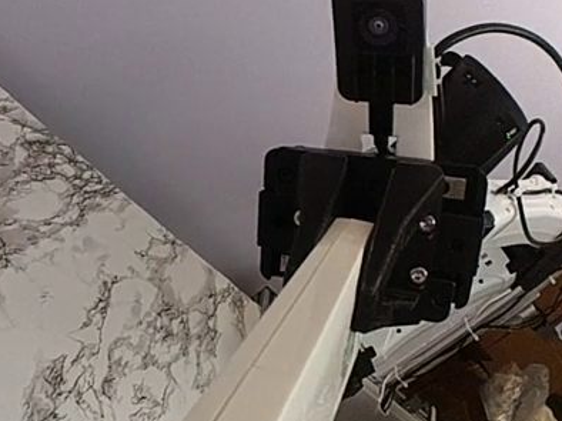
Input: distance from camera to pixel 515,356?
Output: about 2.208 m
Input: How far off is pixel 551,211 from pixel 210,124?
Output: about 0.448 m
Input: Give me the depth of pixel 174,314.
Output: about 0.562 m
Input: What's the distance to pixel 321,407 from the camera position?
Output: about 0.107 m
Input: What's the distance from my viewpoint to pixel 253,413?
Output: about 0.073 m
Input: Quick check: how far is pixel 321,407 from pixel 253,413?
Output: about 0.040 m
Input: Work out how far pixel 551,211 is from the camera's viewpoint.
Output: about 0.420 m
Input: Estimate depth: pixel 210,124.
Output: about 0.659 m
